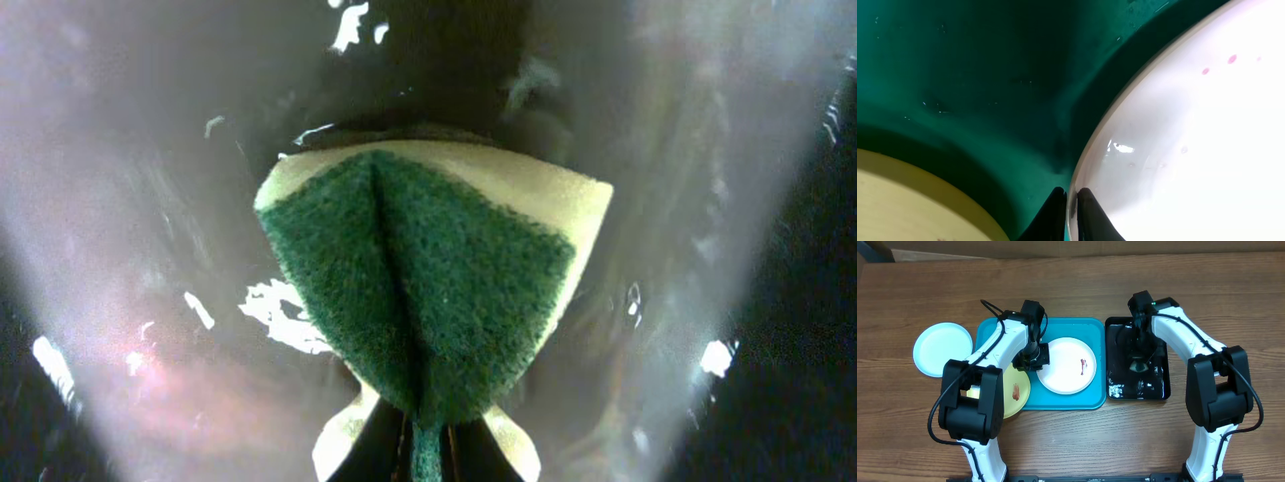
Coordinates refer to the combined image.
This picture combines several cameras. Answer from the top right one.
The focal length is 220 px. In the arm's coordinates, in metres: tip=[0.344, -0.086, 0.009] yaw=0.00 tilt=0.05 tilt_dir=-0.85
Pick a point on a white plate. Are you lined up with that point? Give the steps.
White plate: pixel (1191, 134)
Spot straight below the gripper: (1069, 185)
Offset right in the image ≈ 0.053 m
Offset up in the image ≈ 0.025 m
Image right, in the arm's axes = (cos(yaw), sin(yaw)) = (cos(0.00), sin(0.00)) = (1.000, 0.000)
Image up, in the arm's axes = (-sin(yaw), cos(yaw)) = (0.000, 1.000)
Move = offset right * image right + offset up * image up = 0.053 * (1.000, 0.000) + 0.025 * (0.000, 1.000) = (0.053, 0.025) m
Goal = tip + move = (0.344, -0.086) + (0.053, 0.025) = (0.397, -0.061) m
Distance to move = sqrt(0.053^2 + 0.025^2) = 0.059 m
Lined up (within 0.02 m)? 0.059 >= 0.02, so no
